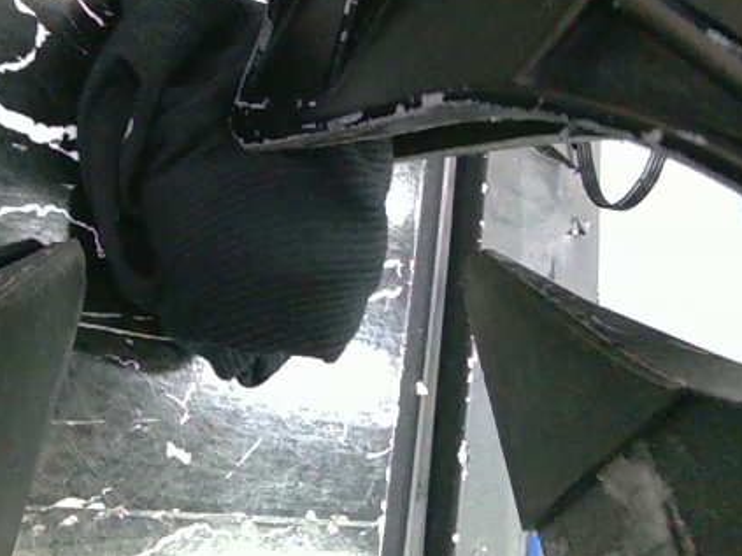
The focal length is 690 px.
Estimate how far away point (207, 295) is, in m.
0.144
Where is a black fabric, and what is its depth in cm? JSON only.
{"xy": [251, 251], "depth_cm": 14.1}
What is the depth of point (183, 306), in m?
0.146
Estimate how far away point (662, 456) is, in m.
0.075
